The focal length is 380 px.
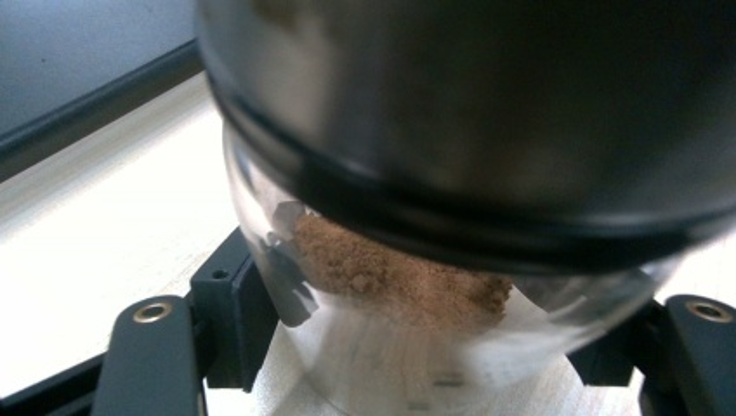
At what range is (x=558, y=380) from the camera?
0.095m

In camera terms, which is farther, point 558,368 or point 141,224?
point 141,224

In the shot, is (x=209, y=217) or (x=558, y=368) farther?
(x=209, y=217)

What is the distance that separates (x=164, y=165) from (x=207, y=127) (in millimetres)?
25

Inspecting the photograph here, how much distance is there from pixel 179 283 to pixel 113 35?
0.123 metres

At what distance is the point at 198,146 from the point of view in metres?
0.160

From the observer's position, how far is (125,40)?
0.168 m

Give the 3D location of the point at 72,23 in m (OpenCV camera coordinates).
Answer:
(-0.135, -0.085, 0.171)

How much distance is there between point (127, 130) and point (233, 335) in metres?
0.135

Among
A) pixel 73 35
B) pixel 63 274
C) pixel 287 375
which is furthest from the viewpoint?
pixel 73 35

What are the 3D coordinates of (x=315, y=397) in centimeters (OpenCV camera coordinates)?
(-1.3, 4.5, 8.9)

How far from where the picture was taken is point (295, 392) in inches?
3.54

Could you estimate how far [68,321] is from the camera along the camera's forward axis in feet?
0.388

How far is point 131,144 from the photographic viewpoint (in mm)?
159

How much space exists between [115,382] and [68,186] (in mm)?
129

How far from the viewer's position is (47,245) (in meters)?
0.132

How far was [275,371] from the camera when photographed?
0.092 meters

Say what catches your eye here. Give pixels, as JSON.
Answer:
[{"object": "brown powder", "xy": [400, 274]}]
